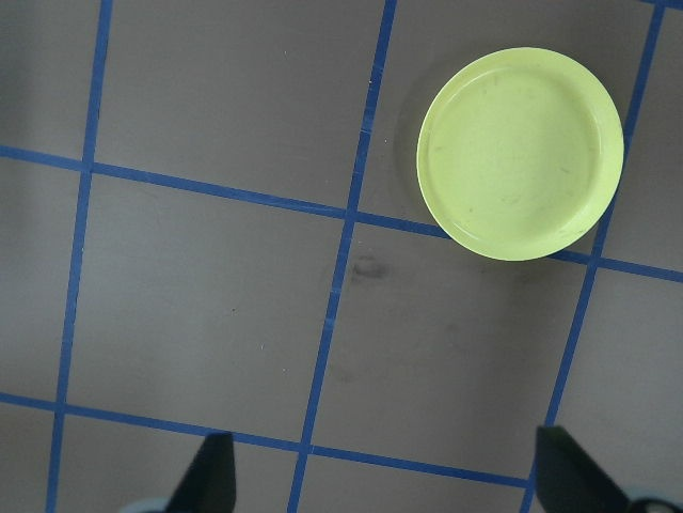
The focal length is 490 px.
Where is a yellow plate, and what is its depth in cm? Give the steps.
Location: (520, 144)
Edges: (520, 48), (520, 259)
Size in pixels = 259 − 48 = 211 px
True size ≈ 18.5 cm
Distance from the camera = focal length × true size ÷ size in pixels = 490 × 18.5 ÷ 211 = 43.0 cm
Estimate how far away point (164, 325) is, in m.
0.47
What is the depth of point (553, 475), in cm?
13.3
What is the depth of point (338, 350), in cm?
48.2
